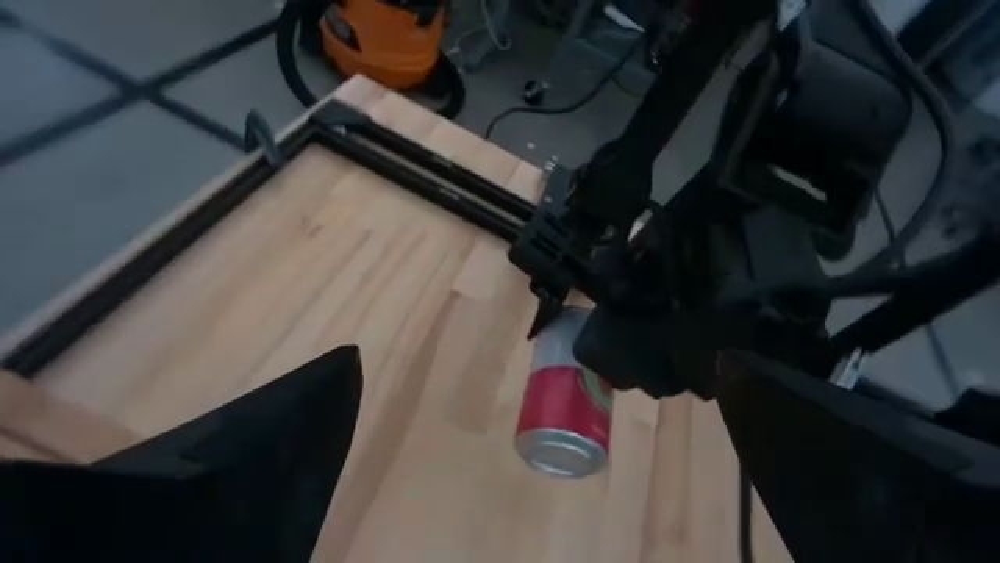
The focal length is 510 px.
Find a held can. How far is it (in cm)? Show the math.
Location: (563, 413)
Edge pixels: (526, 382), (613, 400)
Size in the image = √((613 − 526)² + (400 − 382)²) = 89 px
Physical size ≈ 6.3 cm
Depth = focal length × physical size / size in the image = 510 × 6.3 / 89 = 36.1 cm
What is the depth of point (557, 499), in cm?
47.3
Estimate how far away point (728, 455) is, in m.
0.582
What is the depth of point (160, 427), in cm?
38.8
